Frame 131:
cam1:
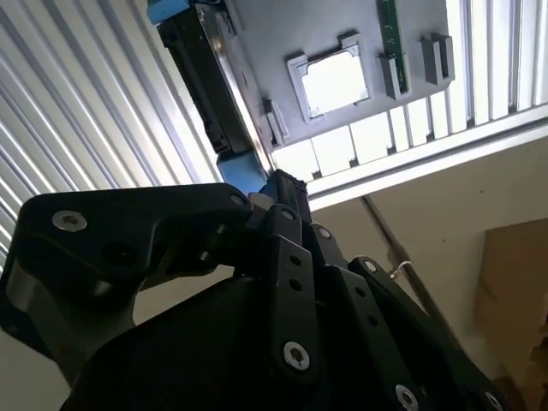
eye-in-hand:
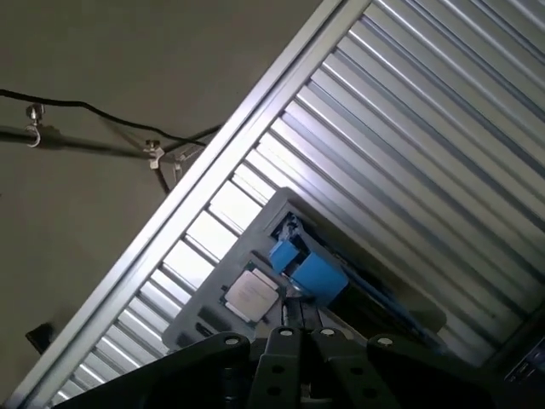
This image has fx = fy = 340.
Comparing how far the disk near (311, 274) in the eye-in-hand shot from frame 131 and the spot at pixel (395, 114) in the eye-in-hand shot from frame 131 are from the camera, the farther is the spot at pixel (395, 114) in the eye-in-hand shot from frame 131.
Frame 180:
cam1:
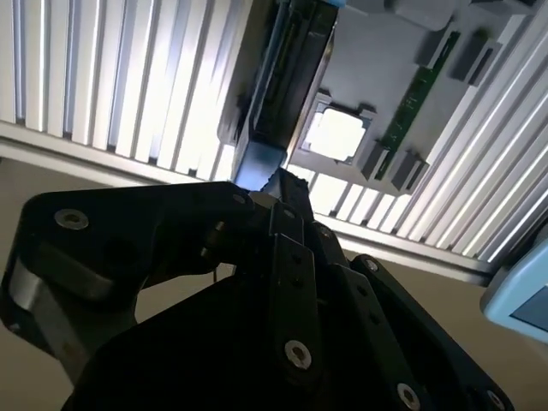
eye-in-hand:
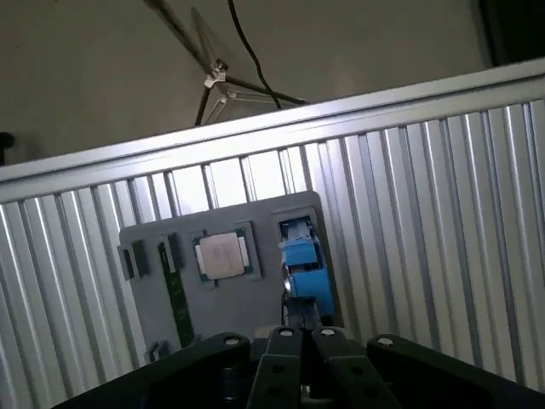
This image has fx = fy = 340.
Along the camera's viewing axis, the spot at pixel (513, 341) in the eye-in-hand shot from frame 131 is 33.9 centimeters out.
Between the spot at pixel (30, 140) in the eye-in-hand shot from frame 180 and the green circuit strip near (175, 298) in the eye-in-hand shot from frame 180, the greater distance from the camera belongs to the spot at pixel (30, 140) in the eye-in-hand shot from frame 180.
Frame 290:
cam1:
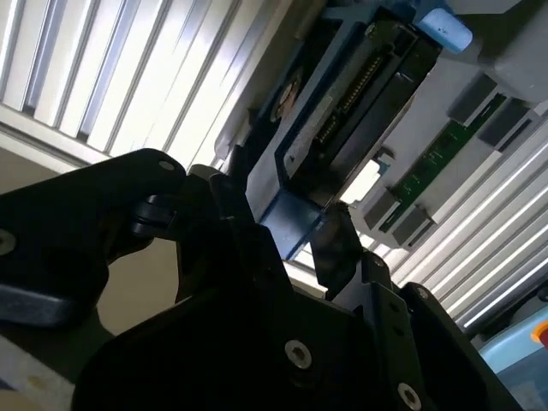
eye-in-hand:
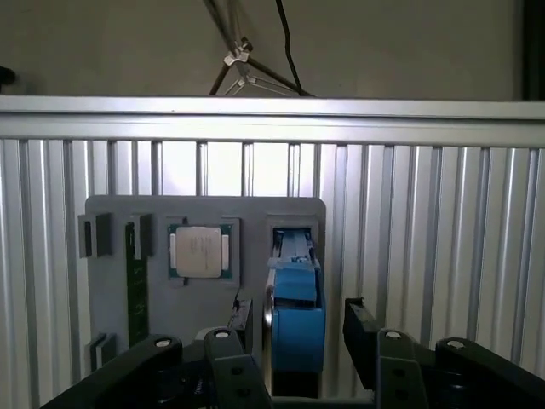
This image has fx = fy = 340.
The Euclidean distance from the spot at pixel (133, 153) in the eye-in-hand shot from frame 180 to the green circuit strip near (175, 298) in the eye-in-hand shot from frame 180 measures 15.0 centimeters.
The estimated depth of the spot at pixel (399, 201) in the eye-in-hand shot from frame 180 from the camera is 33.4 centimeters.
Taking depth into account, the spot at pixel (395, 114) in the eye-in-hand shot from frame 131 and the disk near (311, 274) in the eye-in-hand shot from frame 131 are 21.7 centimeters apart.
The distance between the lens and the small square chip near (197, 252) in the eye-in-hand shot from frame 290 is 27.2 centimeters.
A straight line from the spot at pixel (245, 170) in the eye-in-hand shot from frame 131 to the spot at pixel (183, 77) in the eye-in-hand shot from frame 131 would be 84.4 centimeters long.
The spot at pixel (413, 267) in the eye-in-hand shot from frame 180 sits 33.6 centimeters from the camera.
